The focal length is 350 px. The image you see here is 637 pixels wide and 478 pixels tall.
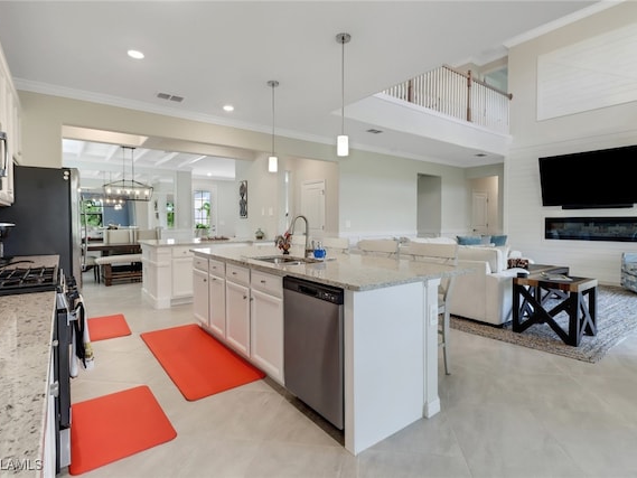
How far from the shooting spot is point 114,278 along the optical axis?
269 inches

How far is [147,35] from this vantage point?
2.86 m

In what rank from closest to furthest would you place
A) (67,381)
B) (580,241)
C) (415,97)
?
(67,381), (415,97), (580,241)

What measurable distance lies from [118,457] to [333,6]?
310 cm

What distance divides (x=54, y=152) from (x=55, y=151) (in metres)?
0.02

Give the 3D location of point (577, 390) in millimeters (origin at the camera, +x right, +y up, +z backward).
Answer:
(1880, -1098, -2525)

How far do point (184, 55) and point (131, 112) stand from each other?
155 cm

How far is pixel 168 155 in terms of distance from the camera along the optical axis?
8.64m

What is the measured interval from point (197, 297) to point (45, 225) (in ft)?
5.11

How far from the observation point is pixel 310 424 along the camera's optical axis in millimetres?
2140

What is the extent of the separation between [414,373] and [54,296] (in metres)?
1.96

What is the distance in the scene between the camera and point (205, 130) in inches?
192

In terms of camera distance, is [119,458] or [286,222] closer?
[119,458]

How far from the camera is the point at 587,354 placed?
10.3ft

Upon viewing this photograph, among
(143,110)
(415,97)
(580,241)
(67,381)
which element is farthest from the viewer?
(580,241)

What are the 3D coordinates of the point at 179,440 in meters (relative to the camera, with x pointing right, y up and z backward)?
(-0.79, -1.15, -2.01)

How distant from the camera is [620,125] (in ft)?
20.6

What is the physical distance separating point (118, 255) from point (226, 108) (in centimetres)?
443

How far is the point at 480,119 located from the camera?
7.12 meters

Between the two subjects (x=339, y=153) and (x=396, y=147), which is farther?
(x=396, y=147)

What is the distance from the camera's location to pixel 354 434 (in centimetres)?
186

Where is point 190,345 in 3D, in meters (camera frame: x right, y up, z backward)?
(-1.25, -1.04, -3.46)

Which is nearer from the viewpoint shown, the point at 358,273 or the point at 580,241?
the point at 358,273
